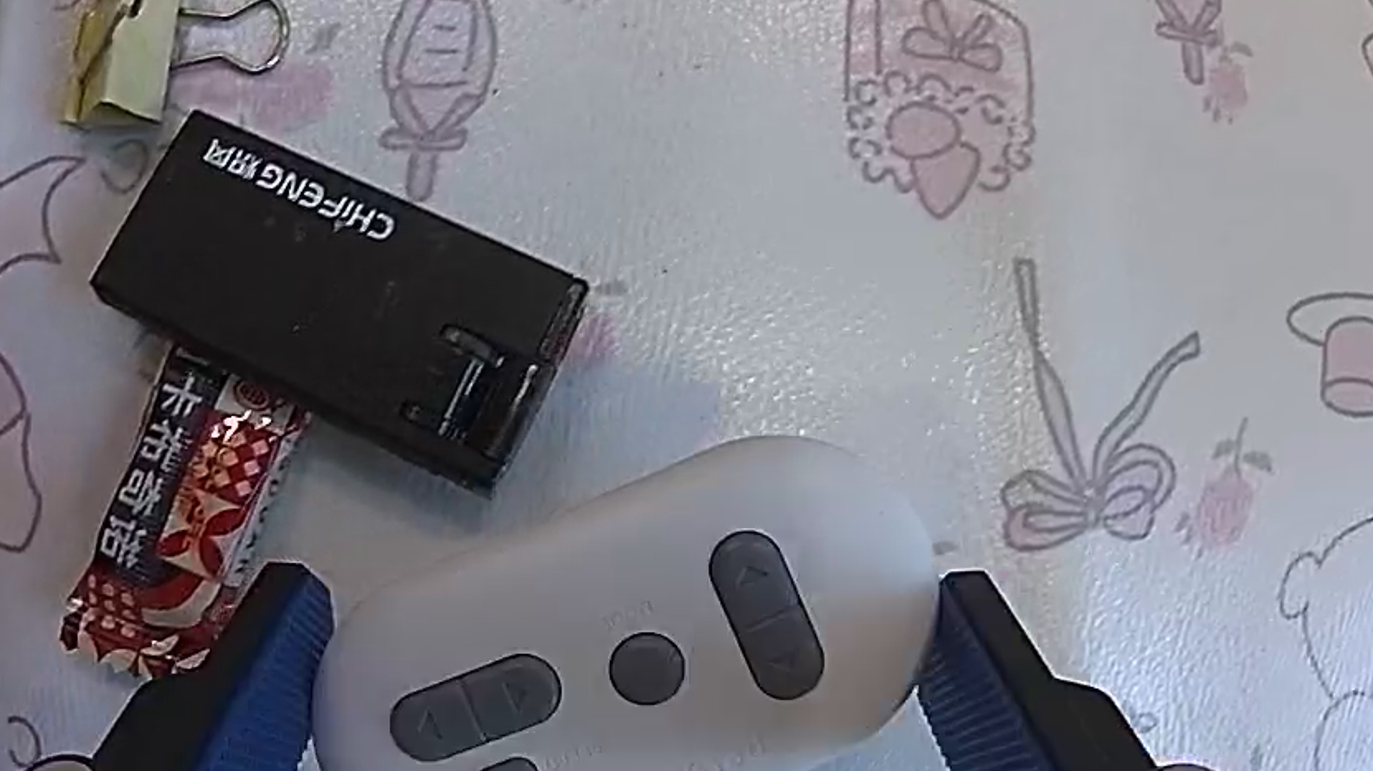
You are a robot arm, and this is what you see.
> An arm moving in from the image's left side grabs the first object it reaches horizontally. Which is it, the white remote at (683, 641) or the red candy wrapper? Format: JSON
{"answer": "the red candy wrapper"}
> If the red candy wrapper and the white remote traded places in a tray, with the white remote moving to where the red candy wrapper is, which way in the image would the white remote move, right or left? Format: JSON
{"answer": "left"}
